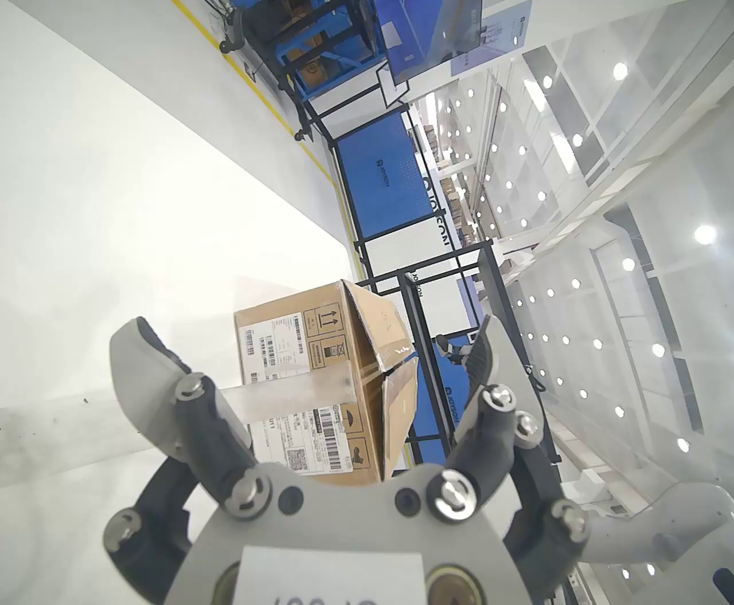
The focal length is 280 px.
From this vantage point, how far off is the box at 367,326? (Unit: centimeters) Around 29.6 cm.
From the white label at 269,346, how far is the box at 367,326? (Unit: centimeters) I'd say 11.9 cm.
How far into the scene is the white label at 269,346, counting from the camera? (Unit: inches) 12.8 in or so.
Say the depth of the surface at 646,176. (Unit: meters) It's roughly 3.436 m from the lens.
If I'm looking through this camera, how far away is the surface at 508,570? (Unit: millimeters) Roughly 48 mm from the viewpoint.
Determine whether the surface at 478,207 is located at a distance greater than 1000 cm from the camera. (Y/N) N
